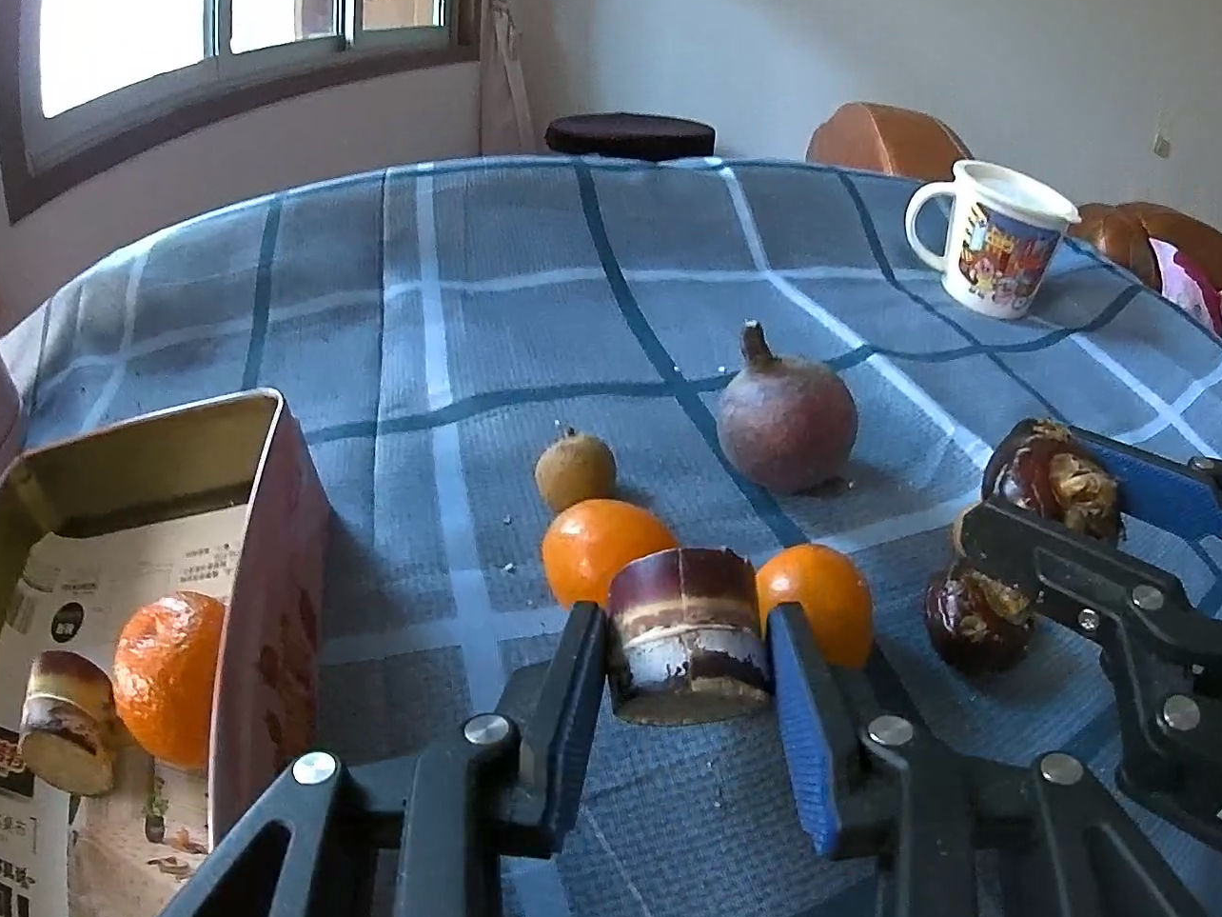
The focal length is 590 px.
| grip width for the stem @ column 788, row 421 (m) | 0.050 |
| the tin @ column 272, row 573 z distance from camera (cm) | 11.9 |
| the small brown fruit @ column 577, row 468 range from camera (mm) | 181 |
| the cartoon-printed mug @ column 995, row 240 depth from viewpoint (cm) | 33.3 |
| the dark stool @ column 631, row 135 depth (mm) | 1751 |
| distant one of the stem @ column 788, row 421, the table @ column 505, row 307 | table |
